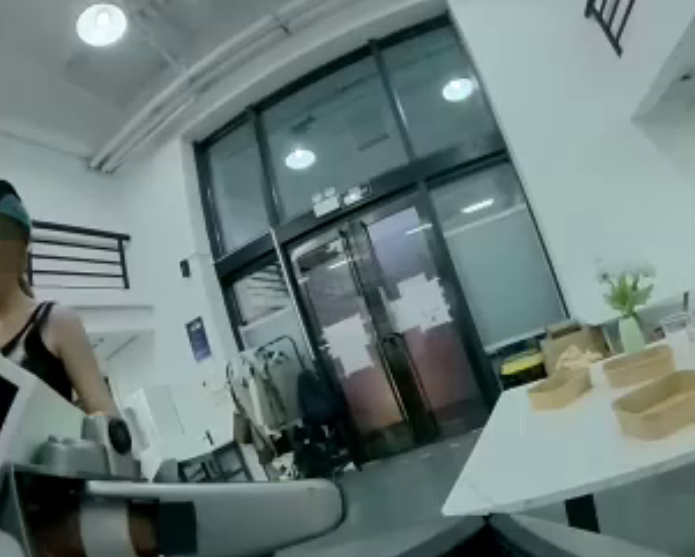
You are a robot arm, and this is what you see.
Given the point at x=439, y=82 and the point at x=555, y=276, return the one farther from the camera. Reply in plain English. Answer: The farther one is the point at x=439, y=82.
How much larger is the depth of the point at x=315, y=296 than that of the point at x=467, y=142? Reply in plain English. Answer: Looks like 2.1 feet.
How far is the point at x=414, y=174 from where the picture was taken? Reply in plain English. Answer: Around 11.7 feet.
